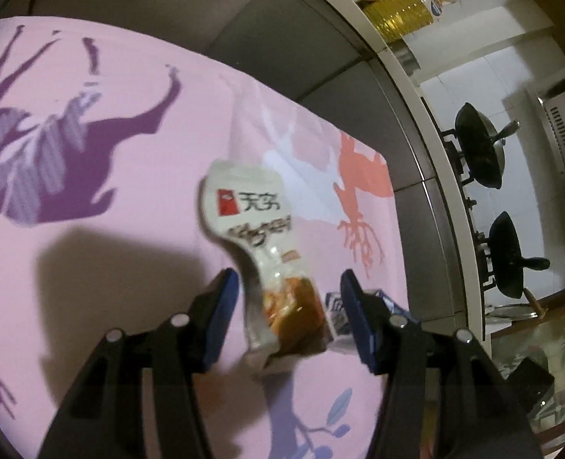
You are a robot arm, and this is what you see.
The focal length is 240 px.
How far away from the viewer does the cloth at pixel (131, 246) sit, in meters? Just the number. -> 0.10
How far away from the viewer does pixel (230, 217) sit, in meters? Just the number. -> 0.13
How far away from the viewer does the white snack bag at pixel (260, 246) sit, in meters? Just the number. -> 0.13
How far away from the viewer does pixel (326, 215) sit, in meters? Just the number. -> 0.21
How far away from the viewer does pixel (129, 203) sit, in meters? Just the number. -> 0.10
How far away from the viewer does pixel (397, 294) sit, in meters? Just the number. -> 0.28
